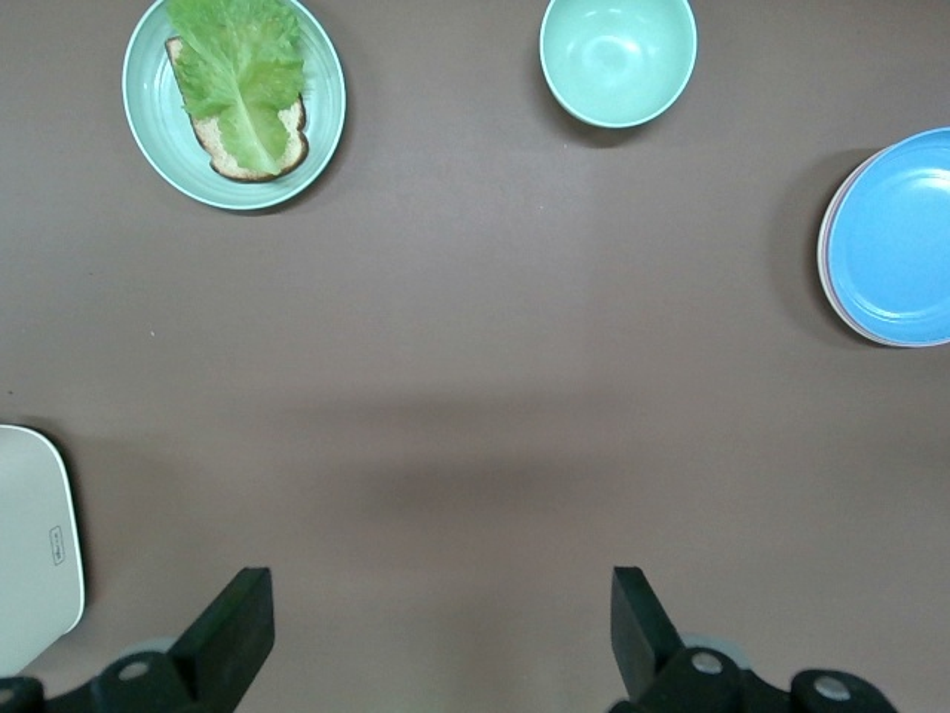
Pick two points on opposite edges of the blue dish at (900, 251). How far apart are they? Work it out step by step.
True span ~ 17.9 cm
Edge pixels: (883, 150), (883, 343)
Span in pixels = 343 - 150 = 193 px
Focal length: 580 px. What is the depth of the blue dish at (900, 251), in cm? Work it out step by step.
Distance = focal length * true span / span in pixels = 580 * 17.9 / 193 = 53.8 cm
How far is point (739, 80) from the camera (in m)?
0.54
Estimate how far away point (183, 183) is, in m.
0.53
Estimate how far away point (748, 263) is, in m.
0.57
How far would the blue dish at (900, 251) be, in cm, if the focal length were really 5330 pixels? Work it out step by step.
Distance = focal length * true span / span in pixels = 5330 * 17.9 / 193 = 494.3 cm
